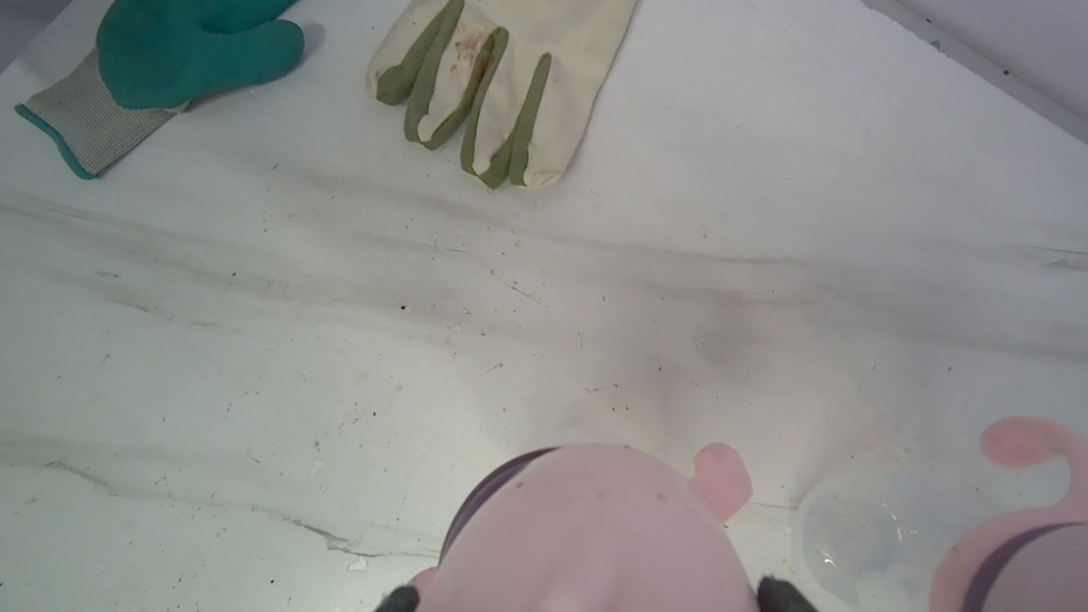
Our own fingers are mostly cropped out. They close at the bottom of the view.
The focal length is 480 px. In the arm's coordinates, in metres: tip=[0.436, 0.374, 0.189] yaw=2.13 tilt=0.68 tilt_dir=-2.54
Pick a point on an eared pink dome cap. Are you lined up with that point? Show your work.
Eared pink dome cap: at (586, 570)
Where the gripper would land if it went straight down: (590, 610)
Offset right in the picture: about 0.000 m
Offset up in the picture: about 0.012 m
Picture right, in the arm's axes = (cos(yaw), sin(yaw)) = (cos(2.13), sin(2.13)) = (-0.531, 0.848)
Picture up, in the arm's axes = (-sin(yaw), cos(yaw)) = (-0.848, -0.531)
Move = offset right * picture right + offset up * picture up = 0.000 * (-0.531, 0.848) + 0.012 * (-0.848, -0.531) = (-0.010, -0.006) m
New position = tip + move = (0.436, 0.374) + (-0.010, -0.006) = (0.426, 0.368) m
Distance to move = sqrt((-0.010)^2 + (-0.006)^2) = 0.012 m
Lined up (within 0.02 m)? 0.012 < 0.02, so yes
